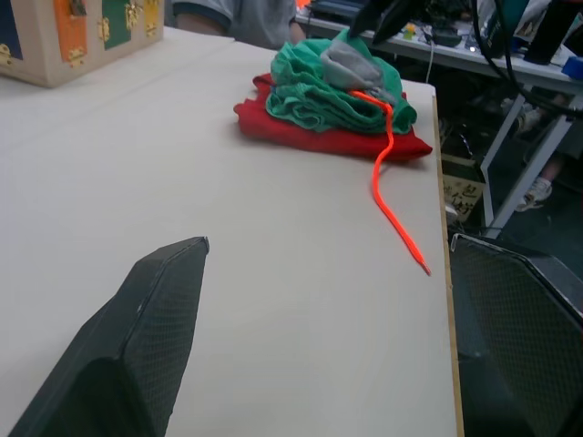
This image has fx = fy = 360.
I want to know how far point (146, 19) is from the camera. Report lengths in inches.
22.8in or so.

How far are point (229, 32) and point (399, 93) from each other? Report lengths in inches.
It comes to 25.0in.

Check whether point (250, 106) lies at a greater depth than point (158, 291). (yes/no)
yes

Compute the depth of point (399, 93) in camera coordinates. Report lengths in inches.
Somewhere near 17.4in.

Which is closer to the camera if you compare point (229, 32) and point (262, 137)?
Point (262, 137) is closest.

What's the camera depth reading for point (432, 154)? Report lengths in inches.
Approximately 17.1in.

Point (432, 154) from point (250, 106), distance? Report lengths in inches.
roughly 8.9in

